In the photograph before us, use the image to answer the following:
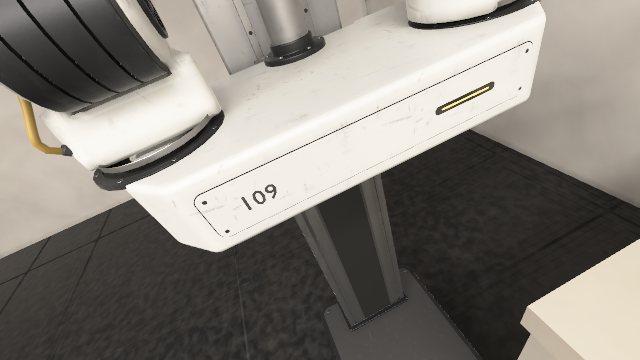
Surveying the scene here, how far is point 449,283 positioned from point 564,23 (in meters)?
1.26

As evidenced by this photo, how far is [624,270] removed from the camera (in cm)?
32.6

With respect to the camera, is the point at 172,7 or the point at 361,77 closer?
the point at 361,77

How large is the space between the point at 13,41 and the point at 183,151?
0.359 ft

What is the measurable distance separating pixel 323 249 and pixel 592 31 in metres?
1.43

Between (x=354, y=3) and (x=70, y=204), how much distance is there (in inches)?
129.50

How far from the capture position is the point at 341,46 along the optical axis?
32.9 centimetres

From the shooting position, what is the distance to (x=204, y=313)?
57.64 inches

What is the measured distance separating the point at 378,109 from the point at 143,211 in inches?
111.29

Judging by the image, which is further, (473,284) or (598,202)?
(598,202)

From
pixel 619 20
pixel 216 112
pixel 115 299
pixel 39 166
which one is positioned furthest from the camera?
pixel 39 166

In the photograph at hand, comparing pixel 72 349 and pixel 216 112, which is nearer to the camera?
pixel 216 112

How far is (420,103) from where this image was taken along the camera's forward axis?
8.74 inches

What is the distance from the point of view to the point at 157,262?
74.18 inches

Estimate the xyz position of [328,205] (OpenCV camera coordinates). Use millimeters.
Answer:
(19, 57, 599)

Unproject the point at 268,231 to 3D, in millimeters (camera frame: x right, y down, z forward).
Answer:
(-347, 347, 1797)

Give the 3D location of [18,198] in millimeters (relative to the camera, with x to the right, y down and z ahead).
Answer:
(-2671, 164, 2359)

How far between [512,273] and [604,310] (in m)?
1.04

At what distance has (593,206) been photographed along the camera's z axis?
1.29 metres

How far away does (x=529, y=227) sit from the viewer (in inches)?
51.19

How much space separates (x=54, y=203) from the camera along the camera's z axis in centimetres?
248.2

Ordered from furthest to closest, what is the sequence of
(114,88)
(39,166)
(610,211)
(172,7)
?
(39,166), (172,7), (610,211), (114,88)

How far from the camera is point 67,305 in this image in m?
1.82
